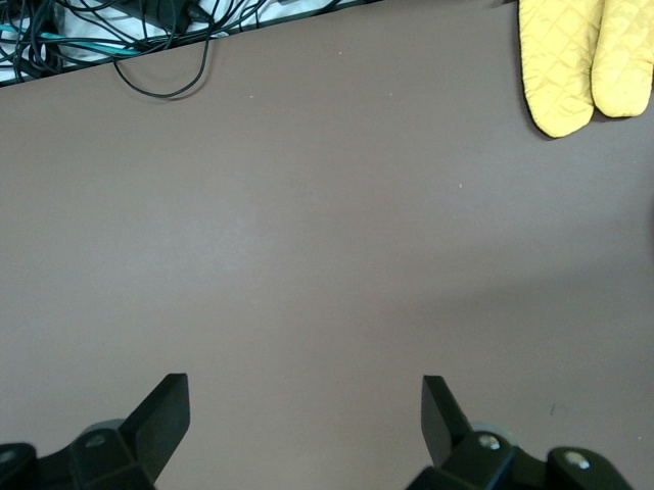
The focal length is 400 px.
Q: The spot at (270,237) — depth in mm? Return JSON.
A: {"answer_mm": 623}
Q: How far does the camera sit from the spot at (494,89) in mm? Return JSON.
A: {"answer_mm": 609}
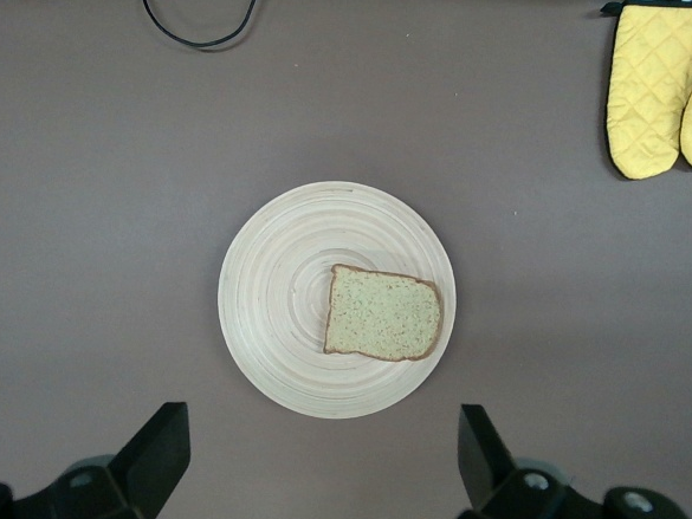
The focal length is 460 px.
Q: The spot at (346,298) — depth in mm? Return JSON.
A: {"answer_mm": 593}
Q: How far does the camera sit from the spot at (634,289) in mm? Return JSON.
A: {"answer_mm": 615}
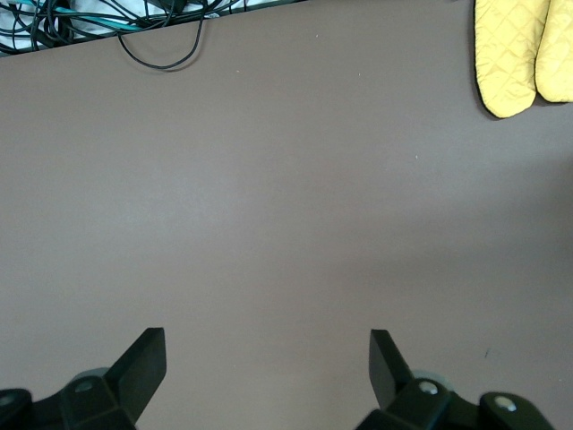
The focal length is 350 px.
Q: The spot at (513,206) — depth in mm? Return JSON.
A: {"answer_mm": 616}
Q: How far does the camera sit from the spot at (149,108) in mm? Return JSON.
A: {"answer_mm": 629}
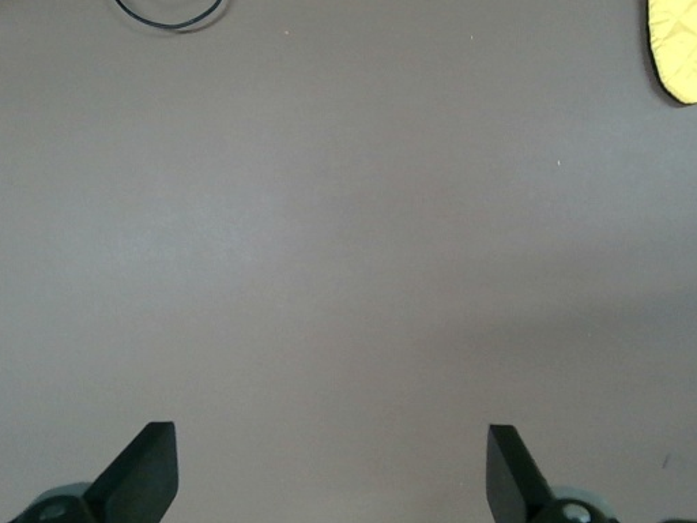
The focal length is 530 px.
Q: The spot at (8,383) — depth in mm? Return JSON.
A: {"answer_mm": 660}
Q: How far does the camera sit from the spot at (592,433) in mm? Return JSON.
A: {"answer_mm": 620}
